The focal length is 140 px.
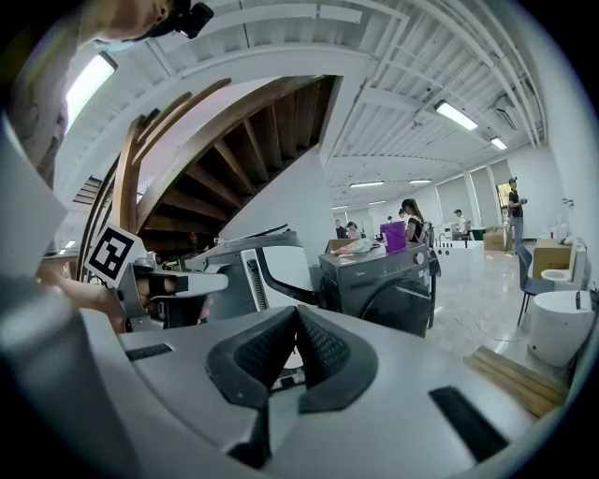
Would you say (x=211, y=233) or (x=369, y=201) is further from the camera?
(x=369, y=201)

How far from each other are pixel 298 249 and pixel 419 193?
6017 mm

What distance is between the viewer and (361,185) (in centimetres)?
382.4

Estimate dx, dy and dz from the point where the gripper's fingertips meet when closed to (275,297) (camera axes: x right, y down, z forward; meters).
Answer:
(-0.121, 0.250, 0.611)

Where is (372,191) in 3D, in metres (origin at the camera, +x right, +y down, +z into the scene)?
(2.361, -1.590, 4.230)

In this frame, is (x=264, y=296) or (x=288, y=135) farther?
(x=288, y=135)

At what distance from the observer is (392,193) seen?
430.8 centimetres

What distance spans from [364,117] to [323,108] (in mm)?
735

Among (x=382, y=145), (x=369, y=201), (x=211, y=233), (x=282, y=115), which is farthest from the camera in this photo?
(x=369, y=201)

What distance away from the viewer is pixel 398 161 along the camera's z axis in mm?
2926

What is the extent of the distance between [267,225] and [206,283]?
6.202ft

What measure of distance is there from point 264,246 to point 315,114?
1841 mm

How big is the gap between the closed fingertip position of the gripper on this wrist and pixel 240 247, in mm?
674

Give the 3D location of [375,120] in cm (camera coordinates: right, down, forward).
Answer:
(117.4, -185.4, 165.7)

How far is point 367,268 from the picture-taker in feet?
2.141

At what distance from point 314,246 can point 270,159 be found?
1354 mm

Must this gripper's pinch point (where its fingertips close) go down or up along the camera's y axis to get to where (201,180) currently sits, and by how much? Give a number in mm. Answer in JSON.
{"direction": "up", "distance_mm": 555}

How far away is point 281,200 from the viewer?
201.9cm

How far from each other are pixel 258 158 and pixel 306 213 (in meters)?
1.012

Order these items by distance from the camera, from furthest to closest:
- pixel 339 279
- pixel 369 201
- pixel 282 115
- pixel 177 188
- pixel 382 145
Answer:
1. pixel 369 201
2. pixel 382 145
3. pixel 282 115
4. pixel 177 188
5. pixel 339 279

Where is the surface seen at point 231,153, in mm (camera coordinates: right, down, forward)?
(-635, -803, 1134)

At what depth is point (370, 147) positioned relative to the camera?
7.947ft

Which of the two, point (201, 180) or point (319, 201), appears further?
point (319, 201)

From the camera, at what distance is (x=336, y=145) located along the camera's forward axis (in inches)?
77.92

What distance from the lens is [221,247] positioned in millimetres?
719

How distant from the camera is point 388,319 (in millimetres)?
621

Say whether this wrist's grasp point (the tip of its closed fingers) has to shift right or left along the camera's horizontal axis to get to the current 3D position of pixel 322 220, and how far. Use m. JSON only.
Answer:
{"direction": "right", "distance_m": 0.347}
